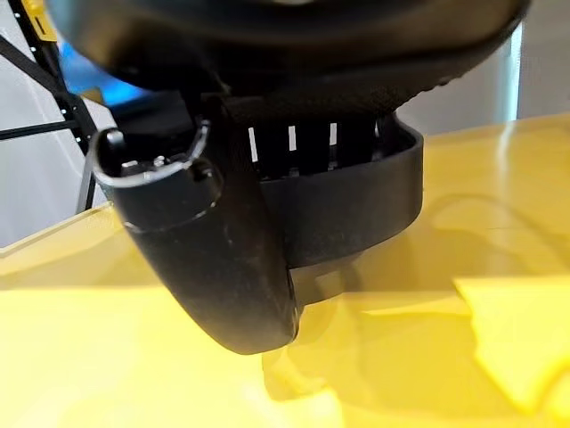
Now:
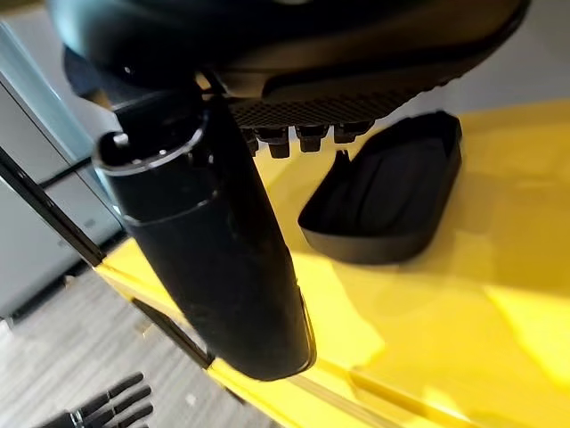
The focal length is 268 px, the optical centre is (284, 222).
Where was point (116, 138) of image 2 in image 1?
on the gripper
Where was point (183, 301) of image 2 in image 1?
on the gripper
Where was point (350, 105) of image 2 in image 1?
on the gripper
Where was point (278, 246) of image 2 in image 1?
on the gripper
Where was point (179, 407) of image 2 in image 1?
out of view
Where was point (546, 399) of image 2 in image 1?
out of view
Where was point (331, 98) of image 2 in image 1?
on the gripper
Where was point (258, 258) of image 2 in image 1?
on the gripper
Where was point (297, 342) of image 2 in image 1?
on the gripper
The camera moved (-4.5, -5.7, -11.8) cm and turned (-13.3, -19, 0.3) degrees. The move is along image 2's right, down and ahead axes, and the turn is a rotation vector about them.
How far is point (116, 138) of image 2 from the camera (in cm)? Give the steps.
In image 1: it moves with the camera, so can't triangulate
Estimated depth ≈ 5.4 cm
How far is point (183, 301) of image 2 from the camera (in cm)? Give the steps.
In image 1: it moves with the camera, so can't triangulate
Estimated depth ≈ 6.5 cm
